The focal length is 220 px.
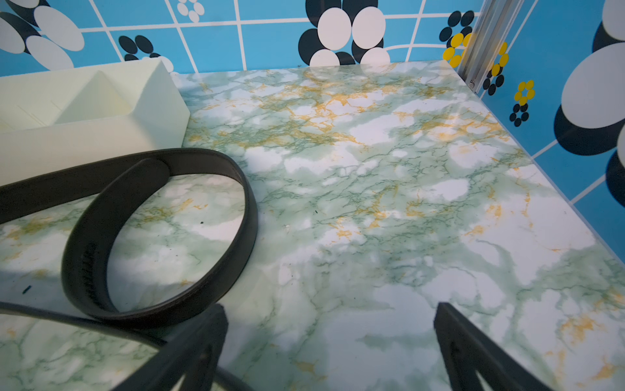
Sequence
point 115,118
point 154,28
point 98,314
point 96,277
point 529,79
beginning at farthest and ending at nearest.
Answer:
point 154,28
point 529,79
point 115,118
point 96,277
point 98,314

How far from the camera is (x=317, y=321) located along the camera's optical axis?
156 mm

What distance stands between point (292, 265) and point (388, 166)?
0.480ft

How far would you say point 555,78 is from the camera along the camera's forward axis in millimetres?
286

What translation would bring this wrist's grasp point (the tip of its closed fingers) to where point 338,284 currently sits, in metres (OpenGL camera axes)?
(0.011, -0.017, -0.076)

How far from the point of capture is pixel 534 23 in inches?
12.13

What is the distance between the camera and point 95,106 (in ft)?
0.781

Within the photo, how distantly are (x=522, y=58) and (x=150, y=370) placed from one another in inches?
19.85

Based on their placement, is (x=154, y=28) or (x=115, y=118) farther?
(x=154, y=28)

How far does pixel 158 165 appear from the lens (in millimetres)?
223

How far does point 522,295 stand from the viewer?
0.541ft

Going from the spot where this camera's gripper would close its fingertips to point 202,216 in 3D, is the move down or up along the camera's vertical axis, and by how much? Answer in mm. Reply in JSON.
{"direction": "up", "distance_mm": 29}

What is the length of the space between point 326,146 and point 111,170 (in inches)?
8.73

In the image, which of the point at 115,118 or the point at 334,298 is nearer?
the point at 334,298

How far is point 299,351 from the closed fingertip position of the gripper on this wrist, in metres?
0.072

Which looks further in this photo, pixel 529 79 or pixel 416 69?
pixel 416 69

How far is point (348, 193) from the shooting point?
0.739 feet

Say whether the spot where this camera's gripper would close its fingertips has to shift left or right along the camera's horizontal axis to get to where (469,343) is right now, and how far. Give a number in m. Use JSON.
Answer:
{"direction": "right", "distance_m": 0.046}

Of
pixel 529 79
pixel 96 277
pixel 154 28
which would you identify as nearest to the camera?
pixel 96 277

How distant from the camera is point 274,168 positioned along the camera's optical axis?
0.247m

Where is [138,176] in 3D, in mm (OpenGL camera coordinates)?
(-180, 13, -212)

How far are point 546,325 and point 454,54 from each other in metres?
0.428

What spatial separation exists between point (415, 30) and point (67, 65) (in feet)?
2.004

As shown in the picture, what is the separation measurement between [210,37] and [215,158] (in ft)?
0.903

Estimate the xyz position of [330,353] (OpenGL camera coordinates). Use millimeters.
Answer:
(5, -100, -144)

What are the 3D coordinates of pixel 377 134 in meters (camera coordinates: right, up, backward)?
(0.069, 0.069, -0.283)

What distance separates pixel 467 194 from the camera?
0.222 m
